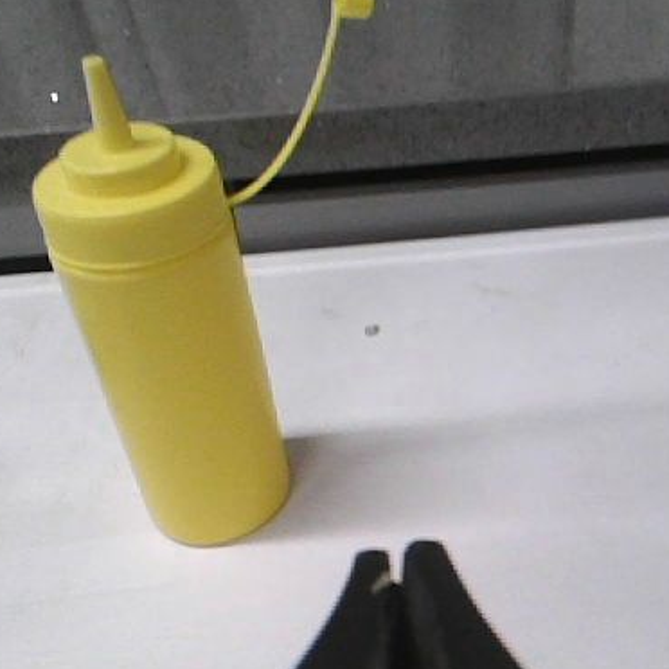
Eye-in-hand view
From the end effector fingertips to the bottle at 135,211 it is 19.7 centimeters.
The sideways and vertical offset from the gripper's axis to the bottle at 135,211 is 8.6 centimeters left and 2.1 centimeters up.
